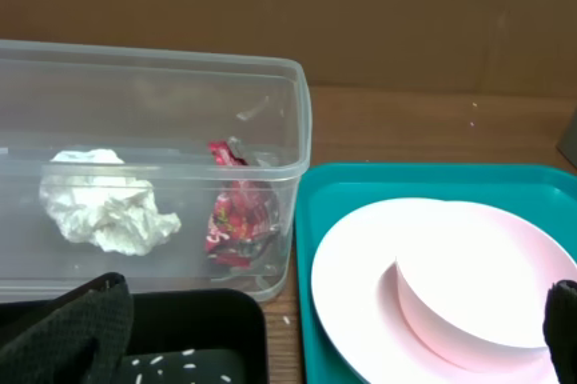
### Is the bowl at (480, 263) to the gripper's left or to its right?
right

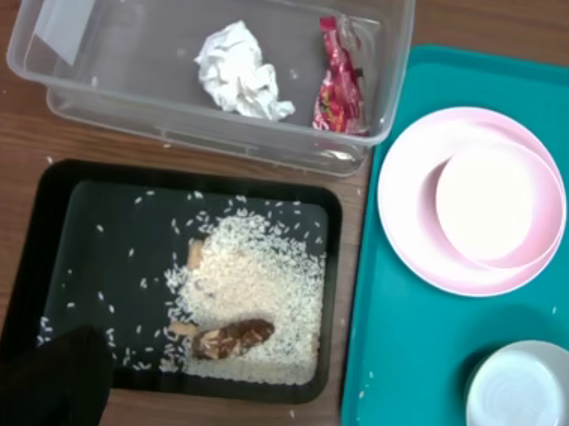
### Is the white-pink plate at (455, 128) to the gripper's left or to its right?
right

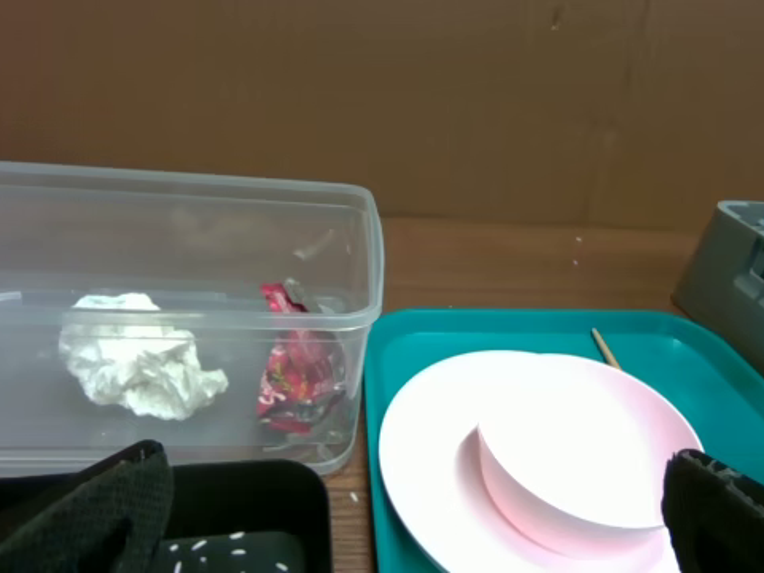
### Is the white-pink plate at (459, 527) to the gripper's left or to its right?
right

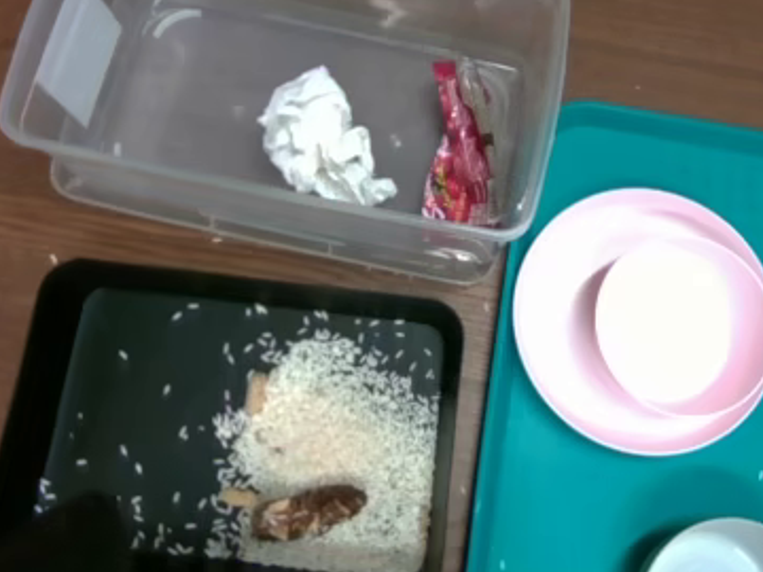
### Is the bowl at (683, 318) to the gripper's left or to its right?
right

